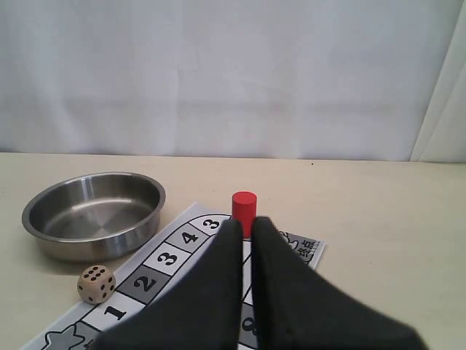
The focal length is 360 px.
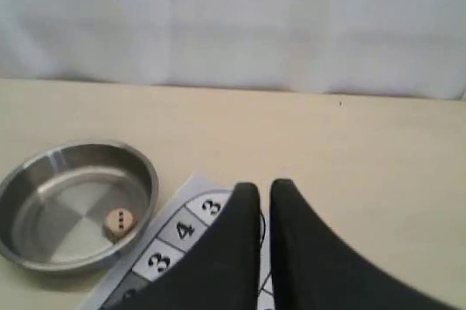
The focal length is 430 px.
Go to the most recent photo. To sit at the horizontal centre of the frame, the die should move right.
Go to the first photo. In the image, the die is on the left.
